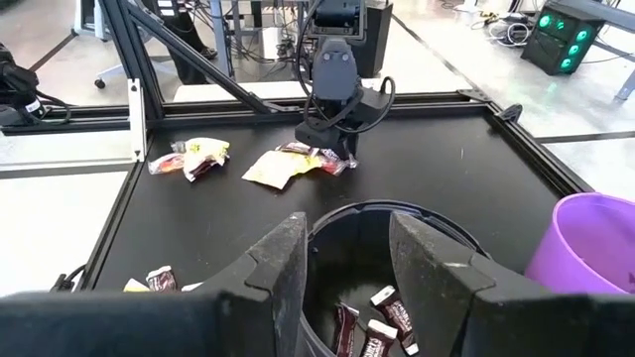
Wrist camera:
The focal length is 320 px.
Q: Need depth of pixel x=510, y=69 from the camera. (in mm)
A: 3048 millimeters
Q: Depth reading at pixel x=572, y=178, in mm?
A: 547 millimeters
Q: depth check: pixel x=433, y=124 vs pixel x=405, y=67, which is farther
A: Pixel x=405, y=67
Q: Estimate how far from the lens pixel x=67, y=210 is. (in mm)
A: 484 millimeters
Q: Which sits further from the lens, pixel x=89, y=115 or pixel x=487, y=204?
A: Pixel x=89, y=115
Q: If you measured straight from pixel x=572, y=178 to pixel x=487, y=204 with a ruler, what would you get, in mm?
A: 168 millimeters
